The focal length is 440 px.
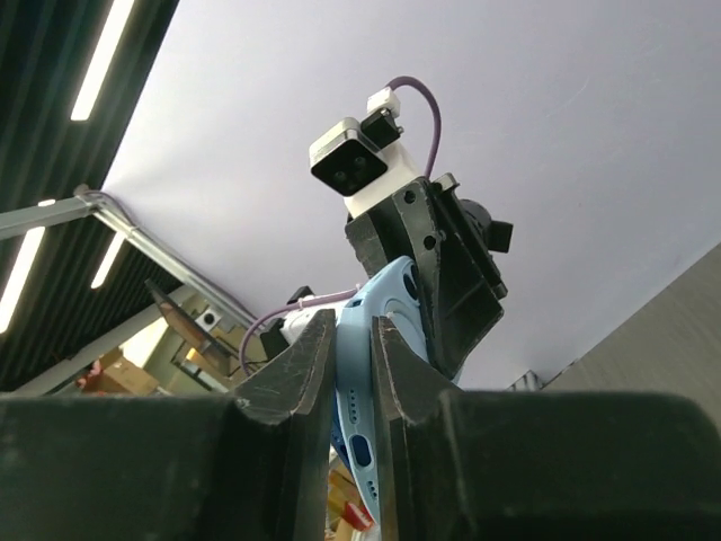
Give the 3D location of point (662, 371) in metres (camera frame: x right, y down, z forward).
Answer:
(0.394, 0.133, 0.572)

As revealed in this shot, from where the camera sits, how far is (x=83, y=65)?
2594 millimetres

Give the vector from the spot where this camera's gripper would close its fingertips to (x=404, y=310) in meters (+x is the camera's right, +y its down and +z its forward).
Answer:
(0.024, 0.002, 0.072)

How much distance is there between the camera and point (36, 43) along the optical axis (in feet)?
7.824

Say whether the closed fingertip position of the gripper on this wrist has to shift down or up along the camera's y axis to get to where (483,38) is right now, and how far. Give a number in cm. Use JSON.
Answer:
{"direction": "up", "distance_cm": 37.3}

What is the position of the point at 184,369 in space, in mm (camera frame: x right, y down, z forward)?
(-2041, 1135, 5034)

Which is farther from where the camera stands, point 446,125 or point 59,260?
point 59,260

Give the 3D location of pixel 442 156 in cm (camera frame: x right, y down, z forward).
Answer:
(13.6, -19.4, 75.1)

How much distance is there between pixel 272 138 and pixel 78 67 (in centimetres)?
254.6

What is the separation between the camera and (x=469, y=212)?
13.98 inches

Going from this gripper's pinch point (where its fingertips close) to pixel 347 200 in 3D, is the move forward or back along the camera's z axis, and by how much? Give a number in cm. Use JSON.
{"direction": "forward", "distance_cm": 16.8}

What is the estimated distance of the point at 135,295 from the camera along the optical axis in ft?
15.009

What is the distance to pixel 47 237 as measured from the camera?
3055 millimetres

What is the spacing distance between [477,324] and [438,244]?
0.053 metres

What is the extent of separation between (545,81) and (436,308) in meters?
0.591

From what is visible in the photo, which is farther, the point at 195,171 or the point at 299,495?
the point at 195,171

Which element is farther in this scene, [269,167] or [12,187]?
[12,187]

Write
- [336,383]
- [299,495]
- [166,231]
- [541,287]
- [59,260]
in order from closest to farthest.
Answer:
1. [299,495]
2. [336,383]
3. [541,287]
4. [166,231]
5. [59,260]

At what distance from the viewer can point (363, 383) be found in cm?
13.6

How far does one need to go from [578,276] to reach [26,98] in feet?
9.883

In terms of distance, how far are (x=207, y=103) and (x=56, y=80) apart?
2423 millimetres

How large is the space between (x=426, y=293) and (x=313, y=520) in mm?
174

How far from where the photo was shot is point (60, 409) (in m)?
0.033

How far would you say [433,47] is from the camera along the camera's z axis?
69.1 centimetres

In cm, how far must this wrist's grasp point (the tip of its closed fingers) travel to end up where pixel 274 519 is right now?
9.2

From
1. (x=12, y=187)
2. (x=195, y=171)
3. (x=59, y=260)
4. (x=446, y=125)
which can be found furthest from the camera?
(x=59, y=260)

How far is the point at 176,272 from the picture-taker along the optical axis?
0.944 metres
